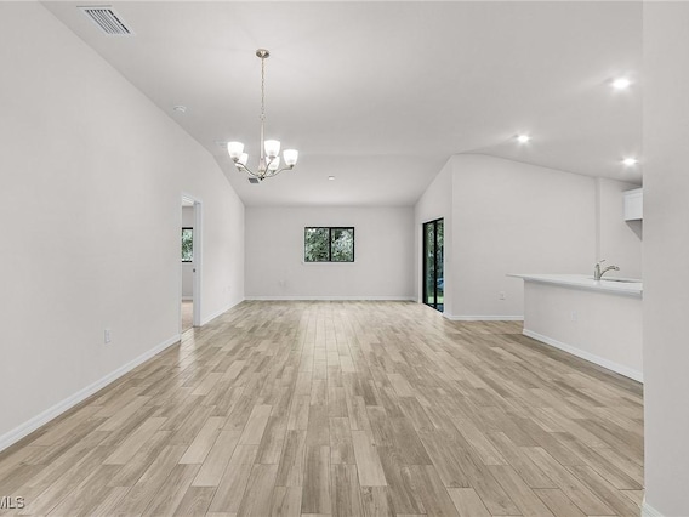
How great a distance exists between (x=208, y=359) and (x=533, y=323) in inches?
166

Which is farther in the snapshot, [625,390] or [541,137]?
[541,137]

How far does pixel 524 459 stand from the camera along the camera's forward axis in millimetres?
2235

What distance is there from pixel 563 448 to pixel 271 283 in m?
8.40

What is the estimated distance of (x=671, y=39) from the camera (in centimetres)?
154

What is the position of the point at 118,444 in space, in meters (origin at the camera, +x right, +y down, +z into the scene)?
(-1.32, 1.09, 2.32)

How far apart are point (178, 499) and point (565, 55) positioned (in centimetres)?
414

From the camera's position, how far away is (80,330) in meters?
3.08

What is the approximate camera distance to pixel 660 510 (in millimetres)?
1597

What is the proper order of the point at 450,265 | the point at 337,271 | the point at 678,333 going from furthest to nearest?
the point at 337,271 → the point at 450,265 → the point at 678,333

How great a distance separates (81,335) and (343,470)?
2.33 metres

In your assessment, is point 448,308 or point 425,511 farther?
point 448,308

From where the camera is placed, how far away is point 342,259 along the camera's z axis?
34.1 ft

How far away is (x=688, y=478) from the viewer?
1471 millimetres

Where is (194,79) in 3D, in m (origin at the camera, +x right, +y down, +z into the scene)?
(-1.42, -1.69, 3.80)

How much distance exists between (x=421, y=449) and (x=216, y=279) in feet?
19.0

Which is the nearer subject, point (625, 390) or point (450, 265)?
point (625, 390)

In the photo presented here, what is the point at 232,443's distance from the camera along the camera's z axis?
2355 mm

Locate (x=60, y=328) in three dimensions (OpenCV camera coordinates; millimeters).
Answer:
(-2029, 498, 2822)

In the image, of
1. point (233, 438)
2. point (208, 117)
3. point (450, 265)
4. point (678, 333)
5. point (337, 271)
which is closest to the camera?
point (678, 333)

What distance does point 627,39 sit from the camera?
3.24m

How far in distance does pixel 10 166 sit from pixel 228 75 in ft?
6.60

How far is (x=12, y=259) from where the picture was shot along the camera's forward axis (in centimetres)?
236
